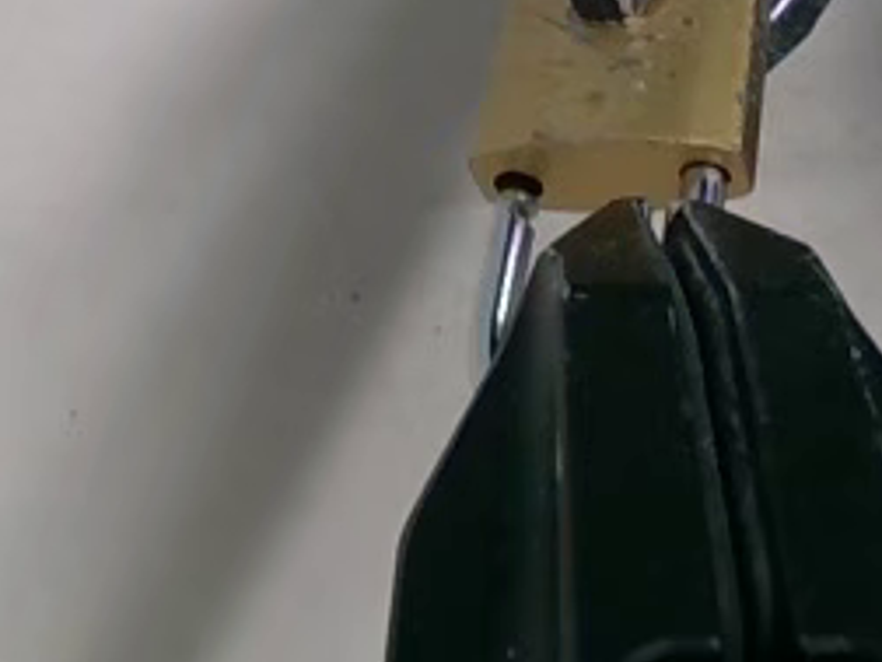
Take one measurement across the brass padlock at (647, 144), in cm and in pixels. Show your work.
Physical size ≈ 2.3 cm
Endpoints: (473, 151), (756, 141)
Size in pixels = √((756 − 473)² + (151 − 141)²) = 283 px
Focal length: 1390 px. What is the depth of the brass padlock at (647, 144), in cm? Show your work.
Distance = focal length × physical size / size in pixels = 1390 × 2.3 / 283 = 11.3 cm
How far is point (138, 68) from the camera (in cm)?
33.4
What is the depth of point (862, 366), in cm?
7.4
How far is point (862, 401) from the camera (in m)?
0.07
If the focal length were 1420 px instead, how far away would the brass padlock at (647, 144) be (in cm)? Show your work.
Distance = focal length × physical size / size in pixels = 1420 × 2.3 / 283 = 11.5 cm
